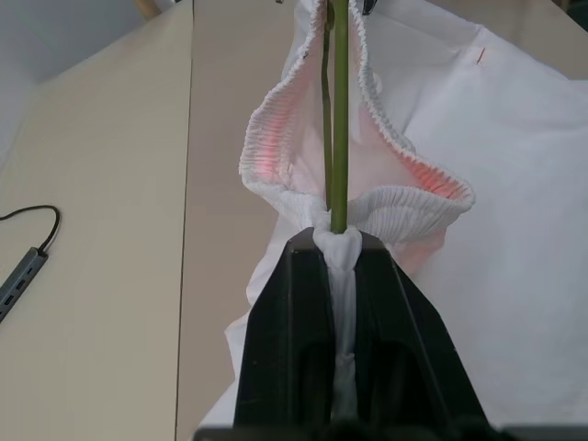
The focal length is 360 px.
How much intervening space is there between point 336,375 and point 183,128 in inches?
16.74

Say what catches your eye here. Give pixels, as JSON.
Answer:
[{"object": "thin green wire hanger", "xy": [339, 109]}]

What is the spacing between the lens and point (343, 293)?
0.071m

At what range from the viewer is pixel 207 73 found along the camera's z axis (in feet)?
1.584

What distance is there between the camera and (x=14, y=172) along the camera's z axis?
0.583 metres

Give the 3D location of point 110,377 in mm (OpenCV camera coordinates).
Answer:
(-153, 131, 301)

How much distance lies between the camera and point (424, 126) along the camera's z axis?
0.282 m

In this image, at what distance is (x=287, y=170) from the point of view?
130 millimetres

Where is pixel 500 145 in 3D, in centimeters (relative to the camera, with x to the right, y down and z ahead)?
(14.5, -5.3, 25.2)

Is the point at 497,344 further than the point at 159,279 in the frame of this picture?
No

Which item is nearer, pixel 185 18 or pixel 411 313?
pixel 411 313

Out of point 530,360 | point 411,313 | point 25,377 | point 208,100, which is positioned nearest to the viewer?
point 411,313

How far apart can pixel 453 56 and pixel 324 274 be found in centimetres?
31.3

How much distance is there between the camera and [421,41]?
0.325 metres

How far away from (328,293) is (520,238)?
0.199 meters

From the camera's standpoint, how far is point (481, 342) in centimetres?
19.2

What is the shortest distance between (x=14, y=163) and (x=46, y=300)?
0.341m

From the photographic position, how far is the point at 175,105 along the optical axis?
475 mm
